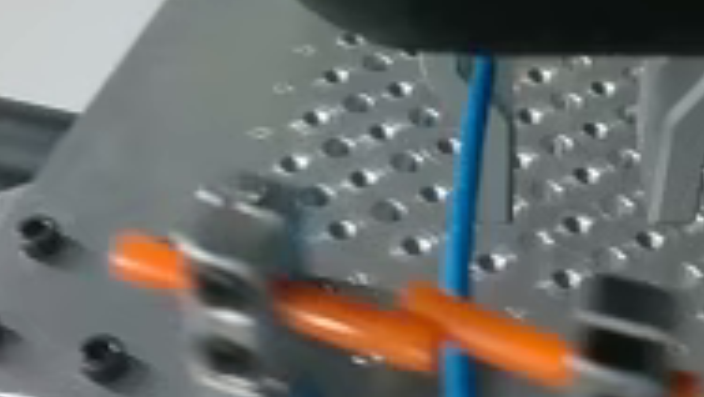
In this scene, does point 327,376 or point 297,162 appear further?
point 297,162

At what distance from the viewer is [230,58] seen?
0.35 m

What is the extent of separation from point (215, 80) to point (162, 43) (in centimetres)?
2.4

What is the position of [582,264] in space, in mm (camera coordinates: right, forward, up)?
(60, 296, -17)

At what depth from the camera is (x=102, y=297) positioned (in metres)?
0.29

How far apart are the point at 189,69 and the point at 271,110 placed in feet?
0.10

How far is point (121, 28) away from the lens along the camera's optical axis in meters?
1.50

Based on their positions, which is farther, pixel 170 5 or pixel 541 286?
pixel 170 5

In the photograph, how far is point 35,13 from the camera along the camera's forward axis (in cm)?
151.4

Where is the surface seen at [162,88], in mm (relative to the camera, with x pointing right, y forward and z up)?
(-55, 343, 33)

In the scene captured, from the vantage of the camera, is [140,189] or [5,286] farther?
[140,189]

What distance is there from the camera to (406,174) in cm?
31.8

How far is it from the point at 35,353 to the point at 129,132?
7.6cm

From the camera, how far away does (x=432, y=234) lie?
303 millimetres

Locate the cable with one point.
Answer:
(466, 215)

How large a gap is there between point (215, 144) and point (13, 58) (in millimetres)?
1198

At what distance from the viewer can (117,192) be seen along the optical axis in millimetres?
312

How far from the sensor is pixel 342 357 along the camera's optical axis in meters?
0.27
